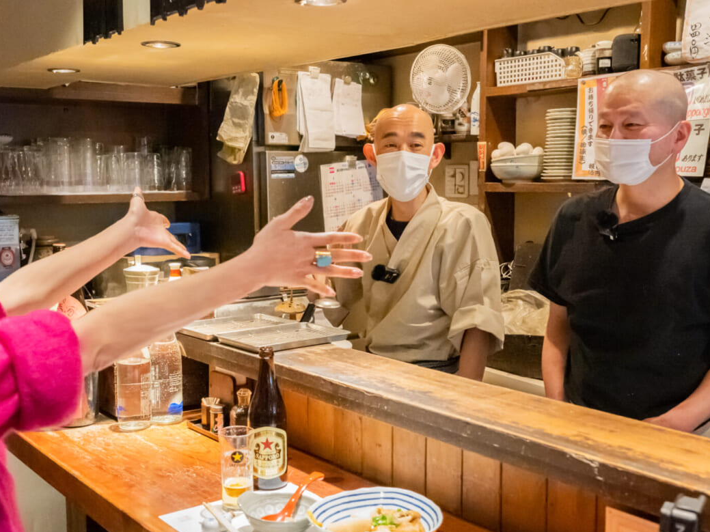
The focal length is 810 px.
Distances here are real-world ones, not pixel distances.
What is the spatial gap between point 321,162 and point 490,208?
0.88m

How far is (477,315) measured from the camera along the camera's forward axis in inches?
109

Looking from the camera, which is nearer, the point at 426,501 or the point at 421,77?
the point at 426,501

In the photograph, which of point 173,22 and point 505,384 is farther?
point 505,384

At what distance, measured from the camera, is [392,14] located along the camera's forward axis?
223cm

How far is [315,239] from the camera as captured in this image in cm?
133

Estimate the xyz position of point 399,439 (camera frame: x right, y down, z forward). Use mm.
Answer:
(106, 419, 1962)

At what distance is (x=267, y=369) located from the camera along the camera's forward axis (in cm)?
219

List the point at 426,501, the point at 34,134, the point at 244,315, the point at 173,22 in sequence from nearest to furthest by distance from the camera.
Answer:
the point at 426,501
the point at 173,22
the point at 244,315
the point at 34,134

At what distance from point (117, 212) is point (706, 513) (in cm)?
334

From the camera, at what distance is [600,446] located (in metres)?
1.48

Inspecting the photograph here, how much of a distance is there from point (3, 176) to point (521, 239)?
2.49 metres

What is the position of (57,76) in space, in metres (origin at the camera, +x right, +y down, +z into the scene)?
(-1.24, -0.79, 3.34)

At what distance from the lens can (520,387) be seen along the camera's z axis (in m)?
3.72

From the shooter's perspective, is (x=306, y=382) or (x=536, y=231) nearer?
(x=306, y=382)

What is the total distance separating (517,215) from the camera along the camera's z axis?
13.8 feet

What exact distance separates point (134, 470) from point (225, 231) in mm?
2013

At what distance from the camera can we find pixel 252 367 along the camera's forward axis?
2.27 meters

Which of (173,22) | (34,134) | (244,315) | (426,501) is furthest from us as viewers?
(34,134)

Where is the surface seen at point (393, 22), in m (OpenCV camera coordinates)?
(0.11, -0.70, 2.34)

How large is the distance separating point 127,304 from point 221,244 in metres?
2.92

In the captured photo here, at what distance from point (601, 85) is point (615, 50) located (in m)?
0.15

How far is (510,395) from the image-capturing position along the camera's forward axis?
1845 mm
